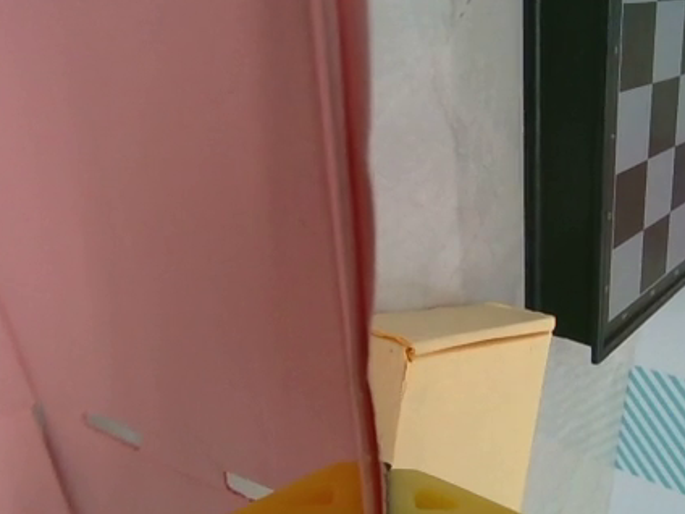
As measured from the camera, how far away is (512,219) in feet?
1.068

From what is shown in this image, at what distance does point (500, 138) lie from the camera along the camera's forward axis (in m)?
0.304

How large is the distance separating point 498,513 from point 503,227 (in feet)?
0.852

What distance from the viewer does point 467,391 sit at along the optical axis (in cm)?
24.4

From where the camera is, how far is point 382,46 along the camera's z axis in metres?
0.240

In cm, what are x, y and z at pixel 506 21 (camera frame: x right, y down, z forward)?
(7.6, -10.9, 29.2)

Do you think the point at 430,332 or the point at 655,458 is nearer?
the point at 430,332

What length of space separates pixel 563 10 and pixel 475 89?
2.25 inches

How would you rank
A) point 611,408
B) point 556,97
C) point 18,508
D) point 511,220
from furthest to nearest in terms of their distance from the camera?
point 611,408 → point 511,220 → point 556,97 → point 18,508

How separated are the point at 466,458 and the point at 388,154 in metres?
0.125

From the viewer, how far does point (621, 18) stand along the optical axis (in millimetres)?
285

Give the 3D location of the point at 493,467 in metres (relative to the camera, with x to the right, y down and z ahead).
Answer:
(0.065, 0.091, 0.269)

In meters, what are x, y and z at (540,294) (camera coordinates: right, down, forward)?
(0.109, 0.021, 0.344)

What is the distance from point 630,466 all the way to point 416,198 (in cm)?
35.4

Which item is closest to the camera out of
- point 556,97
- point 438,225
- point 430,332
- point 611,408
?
point 430,332

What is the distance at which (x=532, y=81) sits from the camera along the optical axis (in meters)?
0.308

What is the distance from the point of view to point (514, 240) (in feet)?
1.084

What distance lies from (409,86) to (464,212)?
0.228ft

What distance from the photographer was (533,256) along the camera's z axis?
337 millimetres

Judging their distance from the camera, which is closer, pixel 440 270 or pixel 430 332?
pixel 430 332

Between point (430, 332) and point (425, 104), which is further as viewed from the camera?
point (425, 104)

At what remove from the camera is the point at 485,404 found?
0.254 meters

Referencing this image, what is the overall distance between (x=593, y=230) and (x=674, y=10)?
0.127 metres
